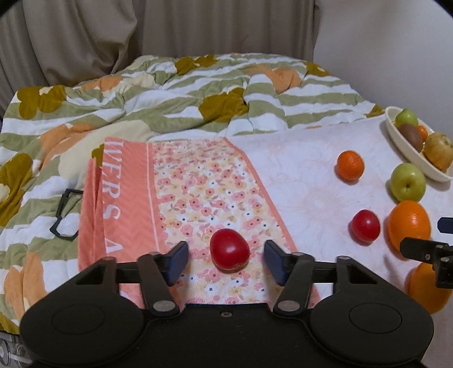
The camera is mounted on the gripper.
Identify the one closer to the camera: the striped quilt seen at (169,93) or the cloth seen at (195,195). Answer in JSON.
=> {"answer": "cloth"}
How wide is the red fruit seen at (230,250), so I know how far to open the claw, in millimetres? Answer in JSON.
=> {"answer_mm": 31}
